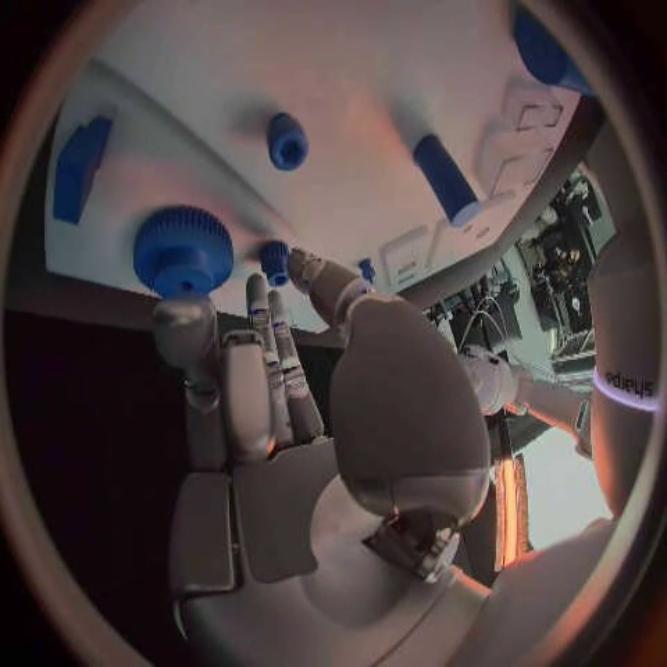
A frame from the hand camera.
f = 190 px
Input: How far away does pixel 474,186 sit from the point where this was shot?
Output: 12.0 cm.
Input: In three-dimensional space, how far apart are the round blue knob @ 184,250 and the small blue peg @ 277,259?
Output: 5.9 cm.
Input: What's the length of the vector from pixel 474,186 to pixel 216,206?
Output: 20.2 cm.
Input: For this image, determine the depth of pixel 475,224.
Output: 17.3 cm.
